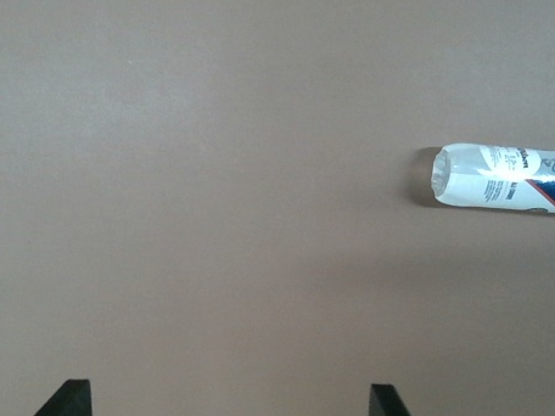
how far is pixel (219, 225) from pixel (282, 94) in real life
~7.3 in.
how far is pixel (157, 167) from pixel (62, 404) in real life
~19.6 in.
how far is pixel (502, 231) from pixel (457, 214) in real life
~2.6 in.
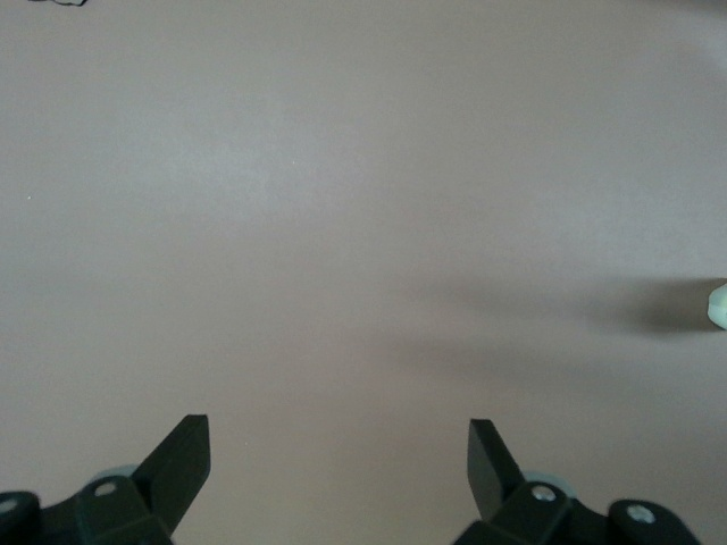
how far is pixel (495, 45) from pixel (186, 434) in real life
~23.6 in.
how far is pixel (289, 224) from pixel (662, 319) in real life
~21.0 in.
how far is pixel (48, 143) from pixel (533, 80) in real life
~25.8 in.
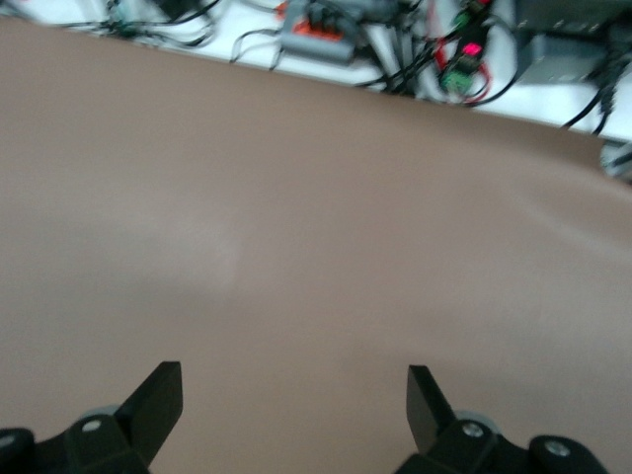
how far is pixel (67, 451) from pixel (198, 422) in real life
~15.2 in.
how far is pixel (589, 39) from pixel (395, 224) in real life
~11.1 in.
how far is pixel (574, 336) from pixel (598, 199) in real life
~6.2 in.
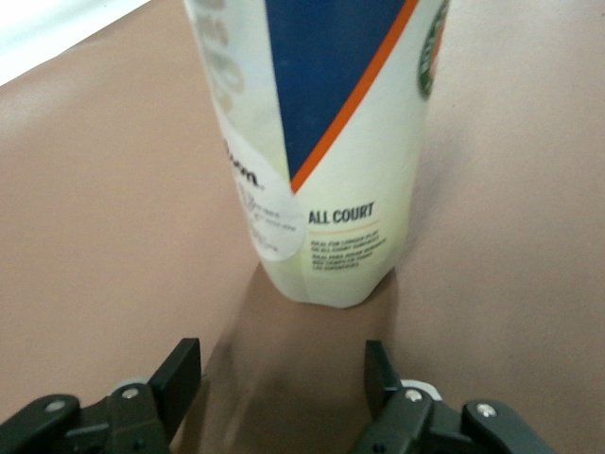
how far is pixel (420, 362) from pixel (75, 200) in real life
~9.1 in.
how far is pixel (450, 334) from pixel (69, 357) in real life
~6.9 in.
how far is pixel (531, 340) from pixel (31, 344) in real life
~9.1 in.
